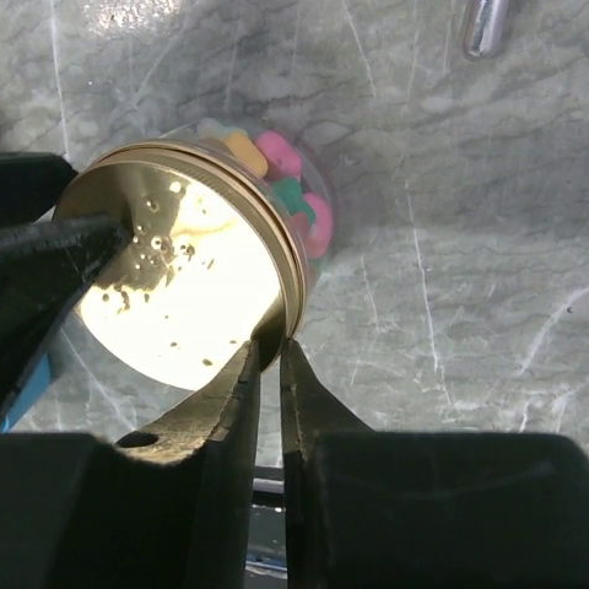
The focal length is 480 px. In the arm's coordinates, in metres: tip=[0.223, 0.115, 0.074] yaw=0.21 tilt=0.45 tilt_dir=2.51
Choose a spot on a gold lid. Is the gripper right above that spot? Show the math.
Gold lid: at (207, 276)
Going straight down, the gripper lands at: (324, 256)
Error right in the picture ~ -0.017 m
Error up in the picture ~ 0.024 m (measured in the arm's xy plane; from this camera angle, the point appears below the landing spot)
Picture right, in the arm's axes = (cos(yaw), sin(yaw)) = (cos(0.21), sin(0.21)) = (0.978, 0.208)
Picture up, in the arm's axes = (-sin(yaw), cos(yaw)) = (-0.208, 0.978)
Move = error right * picture right + error up * picture up = -0.017 * (0.978, 0.208) + 0.024 * (-0.208, 0.978) = (-0.022, 0.020) m
Target = tip + move = (0.223, 0.115) + (-0.022, 0.020) = (0.201, 0.135) m
Distance to move = sqrt((-0.022)**2 + 0.020**2) = 0.030 m
Lined up (within 0.02 m)? 0.030 >= 0.02, so no
